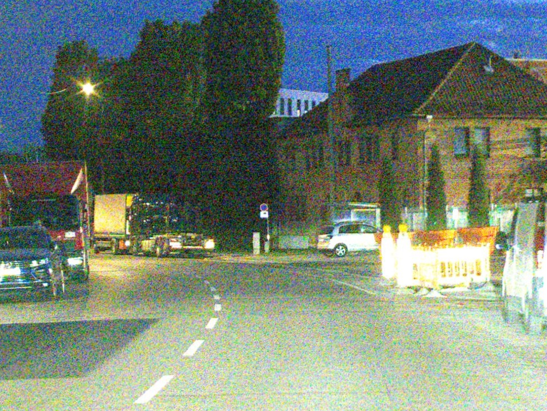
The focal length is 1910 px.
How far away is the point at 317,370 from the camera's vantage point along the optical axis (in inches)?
821

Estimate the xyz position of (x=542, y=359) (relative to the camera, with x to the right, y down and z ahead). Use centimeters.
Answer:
(328, 186, 2316)

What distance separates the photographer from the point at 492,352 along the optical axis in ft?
80.8

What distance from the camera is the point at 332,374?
20.6 metres

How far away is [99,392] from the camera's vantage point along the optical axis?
61.0ft

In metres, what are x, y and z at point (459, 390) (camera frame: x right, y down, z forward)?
(1.82, 1.79, 18.61)

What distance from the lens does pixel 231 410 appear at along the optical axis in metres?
16.5

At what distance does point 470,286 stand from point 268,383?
2608cm

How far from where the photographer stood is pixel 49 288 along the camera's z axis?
43453 mm

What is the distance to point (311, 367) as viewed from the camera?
21405mm

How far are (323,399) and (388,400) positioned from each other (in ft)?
2.01

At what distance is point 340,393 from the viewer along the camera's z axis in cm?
1817

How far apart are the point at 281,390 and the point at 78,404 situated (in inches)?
82.7

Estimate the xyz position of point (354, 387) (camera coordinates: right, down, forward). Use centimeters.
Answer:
(80, 179, 1891)

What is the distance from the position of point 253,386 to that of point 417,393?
5.99 ft

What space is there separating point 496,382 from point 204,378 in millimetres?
3042

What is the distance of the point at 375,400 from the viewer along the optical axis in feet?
57.5

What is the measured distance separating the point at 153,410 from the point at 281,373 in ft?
13.8
